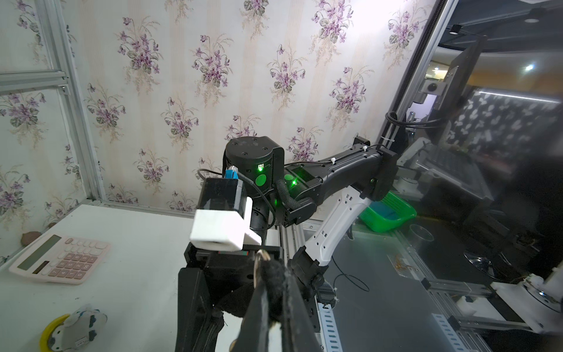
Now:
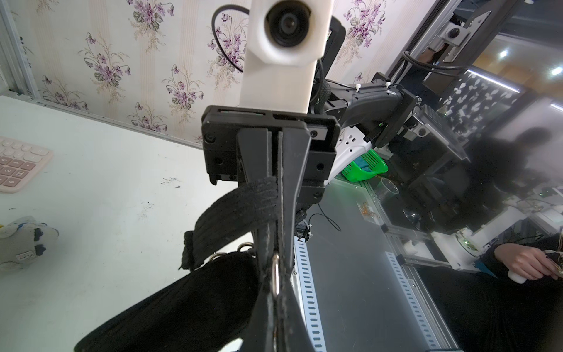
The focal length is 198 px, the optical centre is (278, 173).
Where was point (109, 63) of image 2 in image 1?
[154, 166]
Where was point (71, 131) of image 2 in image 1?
[124, 224]
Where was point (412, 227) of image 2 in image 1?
[467, 278]
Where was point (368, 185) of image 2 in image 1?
[399, 233]
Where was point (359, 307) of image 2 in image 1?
out of view
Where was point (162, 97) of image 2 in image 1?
[193, 183]
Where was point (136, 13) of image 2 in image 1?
[172, 129]
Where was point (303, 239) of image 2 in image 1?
[328, 306]
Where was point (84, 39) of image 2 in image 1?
[137, 154]
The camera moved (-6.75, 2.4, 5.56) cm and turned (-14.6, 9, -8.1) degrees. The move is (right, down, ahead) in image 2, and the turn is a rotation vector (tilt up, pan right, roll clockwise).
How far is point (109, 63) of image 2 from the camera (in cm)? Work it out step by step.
Same point in image 1: (154, 166)
Lens distortion: small, but non-square pixels can throw off triangulation
Depth ≈ 57.5 cm
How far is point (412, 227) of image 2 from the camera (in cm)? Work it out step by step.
Same point in image 1: (467, 278)
Lens distortion: small, but non-square pixels can throw off triangulation
Depth ≈ 88.6 cm
